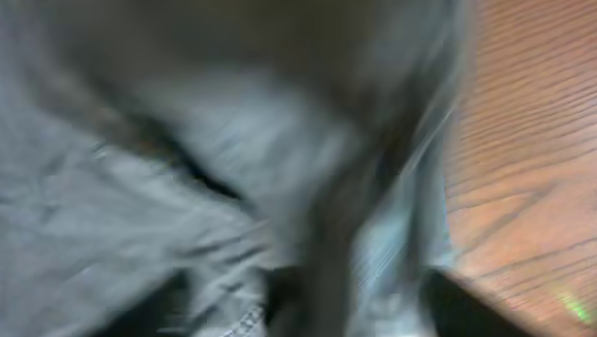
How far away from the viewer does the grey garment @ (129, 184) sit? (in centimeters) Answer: 17.7 cm
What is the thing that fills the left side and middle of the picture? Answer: It is a piece of rumpled grey fabric, probably a garment.
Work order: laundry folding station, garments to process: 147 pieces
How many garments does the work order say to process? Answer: 147 pieces
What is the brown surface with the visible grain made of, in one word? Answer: Wood
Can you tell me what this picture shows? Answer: A blurry close-up shows rumpled dark grey fabric lying on a brown wooden surface, with the dark tips of what looks like a gripper at the bottom edge.
